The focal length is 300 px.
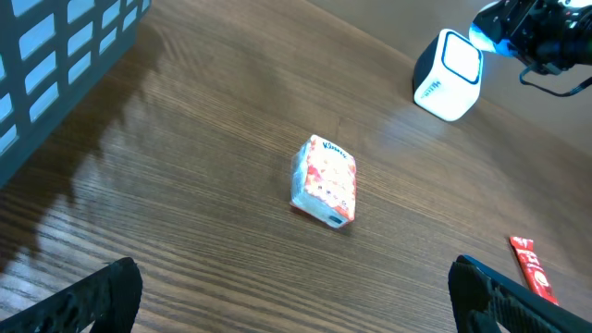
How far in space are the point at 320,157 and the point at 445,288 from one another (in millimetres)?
174

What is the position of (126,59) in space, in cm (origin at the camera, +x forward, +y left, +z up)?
(28.3, 16.2, 10.2)

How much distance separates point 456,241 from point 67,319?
0.352 metres

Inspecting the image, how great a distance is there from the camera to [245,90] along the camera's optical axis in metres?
0.328

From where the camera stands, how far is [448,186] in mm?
383

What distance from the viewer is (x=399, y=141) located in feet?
1.297

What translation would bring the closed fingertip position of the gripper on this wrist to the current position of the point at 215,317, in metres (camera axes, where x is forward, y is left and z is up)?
(0.096, 0.051, -0.063)

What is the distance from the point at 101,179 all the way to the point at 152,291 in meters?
0.087

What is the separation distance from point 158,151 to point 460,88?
0.423 meters

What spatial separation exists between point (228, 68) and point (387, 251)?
0.835 feet

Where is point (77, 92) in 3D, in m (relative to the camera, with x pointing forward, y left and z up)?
(0.218, 0.161, 0.054)

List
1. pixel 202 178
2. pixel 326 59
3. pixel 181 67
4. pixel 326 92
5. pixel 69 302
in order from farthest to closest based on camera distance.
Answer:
pixel 326 59
pixel 326 92
pixel 181 67
pixel 202 178
pixel 69 302

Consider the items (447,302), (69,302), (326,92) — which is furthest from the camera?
(326,92)

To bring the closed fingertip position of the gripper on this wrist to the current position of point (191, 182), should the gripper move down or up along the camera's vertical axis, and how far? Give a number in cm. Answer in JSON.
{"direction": "up", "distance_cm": 2.1}

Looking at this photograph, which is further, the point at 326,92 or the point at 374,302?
the point at 326,92

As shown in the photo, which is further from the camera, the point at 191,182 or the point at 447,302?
the point at 447,302

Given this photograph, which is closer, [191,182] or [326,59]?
[191,182]

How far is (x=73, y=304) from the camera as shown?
66 mm

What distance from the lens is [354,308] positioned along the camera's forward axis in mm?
235

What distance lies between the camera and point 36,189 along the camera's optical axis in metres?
0.190

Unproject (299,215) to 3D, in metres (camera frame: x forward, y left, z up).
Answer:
(0.263, -0.002, -0.042)

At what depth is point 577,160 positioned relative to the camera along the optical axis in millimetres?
654

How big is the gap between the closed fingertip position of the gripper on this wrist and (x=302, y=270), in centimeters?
14.8

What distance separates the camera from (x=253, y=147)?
0.286 meters

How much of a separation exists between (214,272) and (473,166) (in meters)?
0.401

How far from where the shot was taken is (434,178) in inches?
15.01

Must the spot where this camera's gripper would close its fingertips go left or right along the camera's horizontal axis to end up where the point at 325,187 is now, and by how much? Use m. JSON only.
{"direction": "right", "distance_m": 0.024}
